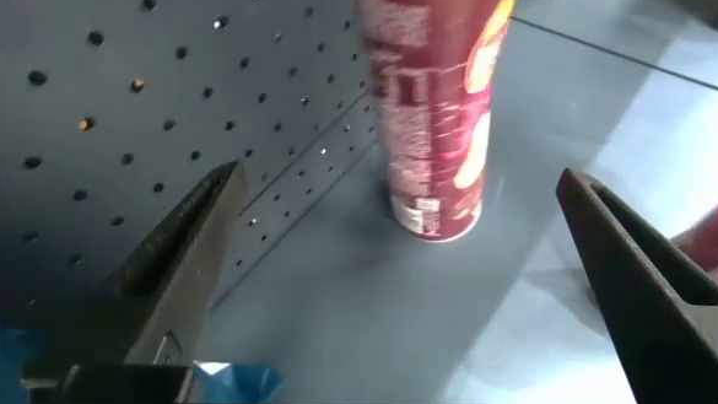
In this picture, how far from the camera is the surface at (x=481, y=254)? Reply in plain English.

Its depth is about 28.6 centimetres.

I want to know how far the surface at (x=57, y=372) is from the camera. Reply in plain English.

That's 6.4 centimetres.

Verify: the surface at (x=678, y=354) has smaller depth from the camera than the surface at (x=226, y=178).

yes

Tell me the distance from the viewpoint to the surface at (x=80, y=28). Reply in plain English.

Looks like 14.8 centimetres.

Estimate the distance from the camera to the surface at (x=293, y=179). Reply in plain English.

Approximately 29.2 centimetres.

